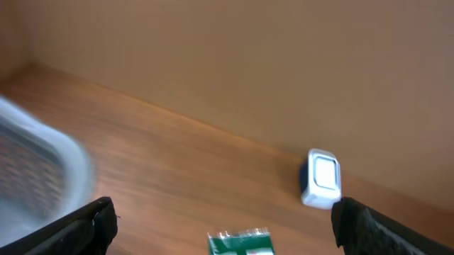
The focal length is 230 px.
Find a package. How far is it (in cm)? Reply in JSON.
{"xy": [250, 241], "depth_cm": 49.6}
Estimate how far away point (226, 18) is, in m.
0.468
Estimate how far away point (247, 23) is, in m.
0.468
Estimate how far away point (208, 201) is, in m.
0.534
